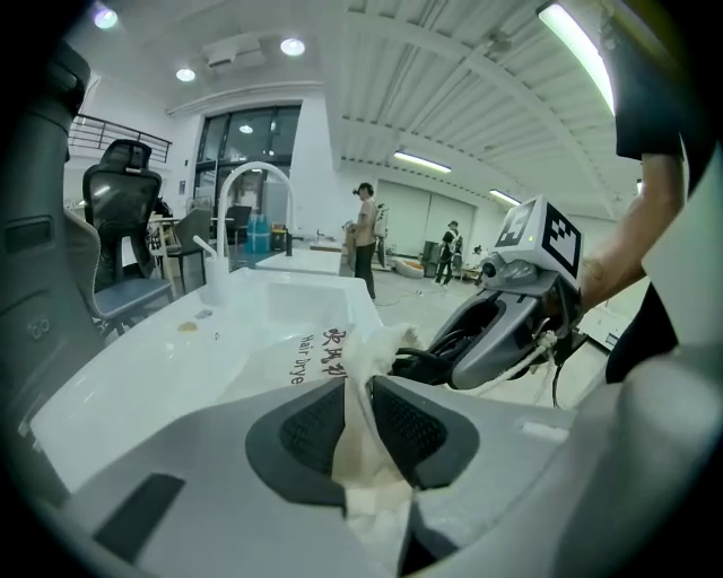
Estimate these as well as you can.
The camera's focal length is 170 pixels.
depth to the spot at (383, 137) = 2.43 m
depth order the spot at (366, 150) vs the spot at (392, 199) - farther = the spot at (392, 199)
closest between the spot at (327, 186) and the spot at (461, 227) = the spot at (327, 186)
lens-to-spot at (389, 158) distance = 3.35 m
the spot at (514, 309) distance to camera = 0.11 m
